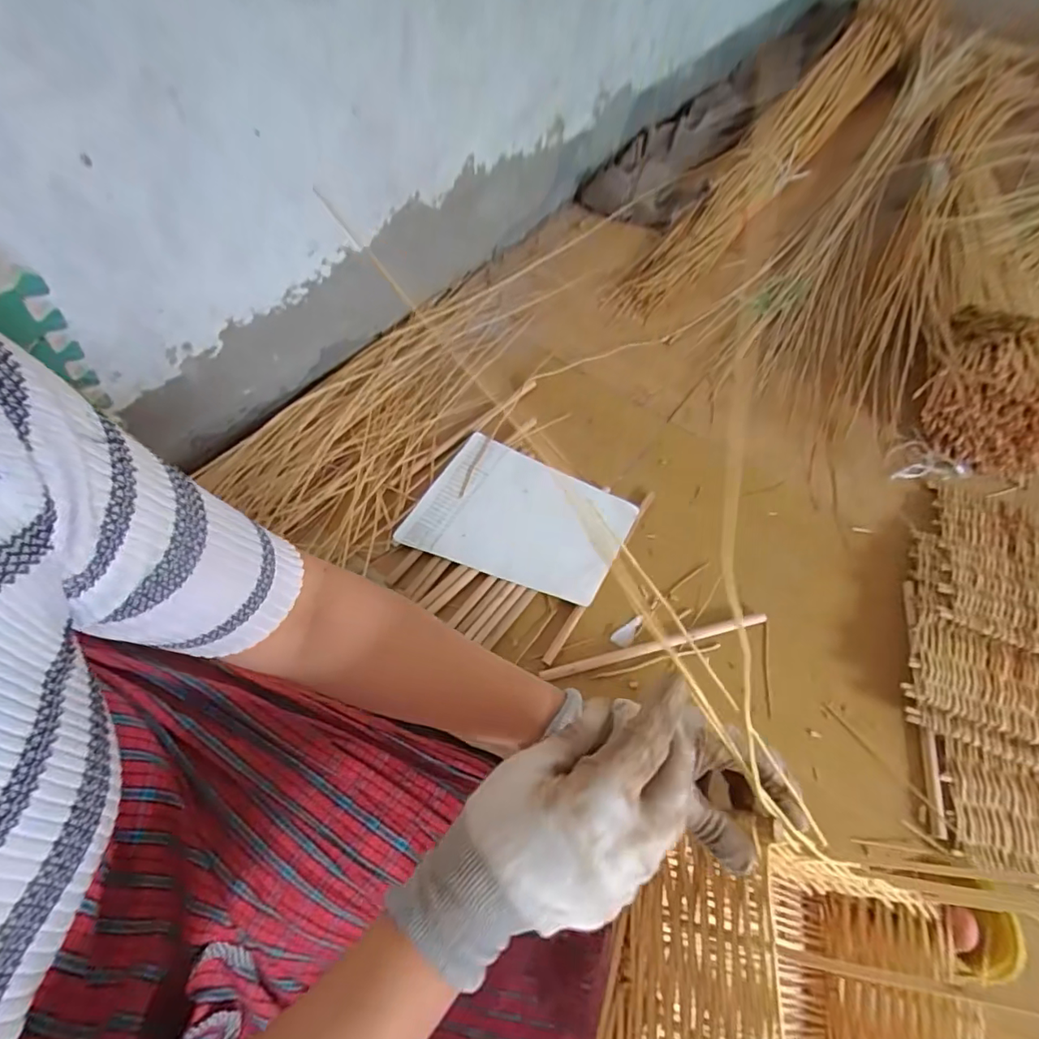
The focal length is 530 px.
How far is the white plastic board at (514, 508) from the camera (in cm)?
92.8
